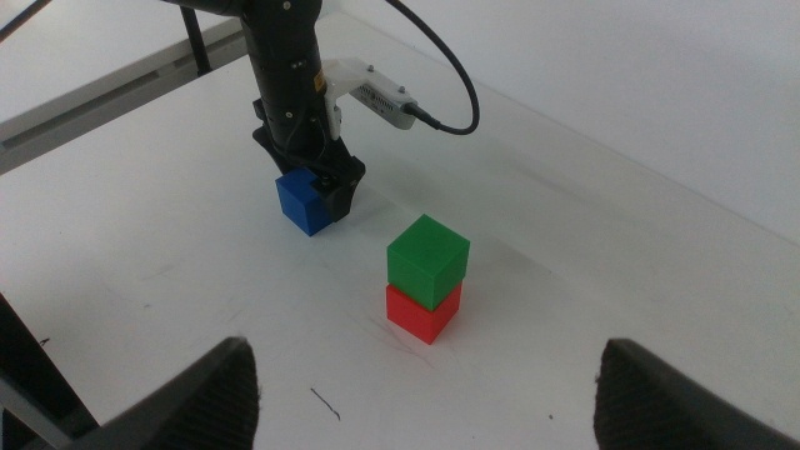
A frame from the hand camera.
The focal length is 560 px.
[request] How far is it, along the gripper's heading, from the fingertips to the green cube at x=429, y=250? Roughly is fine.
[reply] 33 centimeters
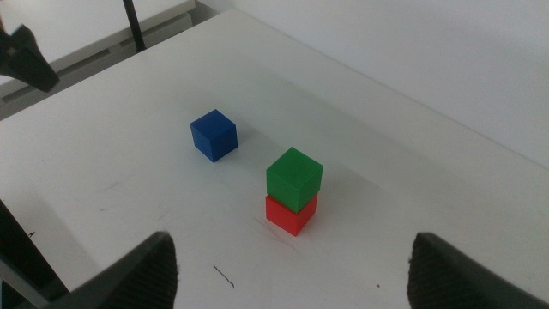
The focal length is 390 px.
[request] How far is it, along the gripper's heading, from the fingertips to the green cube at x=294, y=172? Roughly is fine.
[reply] 33 centimeters
